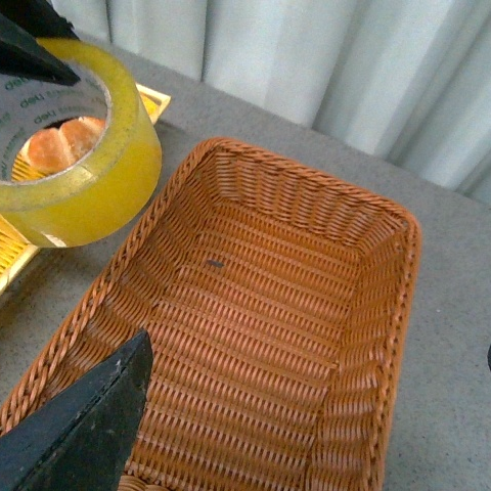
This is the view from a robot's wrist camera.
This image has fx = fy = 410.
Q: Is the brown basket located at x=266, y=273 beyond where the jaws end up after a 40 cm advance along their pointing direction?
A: no
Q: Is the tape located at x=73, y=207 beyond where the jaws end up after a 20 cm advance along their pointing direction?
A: no
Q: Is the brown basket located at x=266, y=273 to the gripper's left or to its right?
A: left
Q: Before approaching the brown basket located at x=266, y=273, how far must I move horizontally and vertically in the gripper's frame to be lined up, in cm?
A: 2.2 cm left and 15.3 cm down
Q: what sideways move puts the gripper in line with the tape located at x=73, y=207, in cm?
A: 11.3 cm left
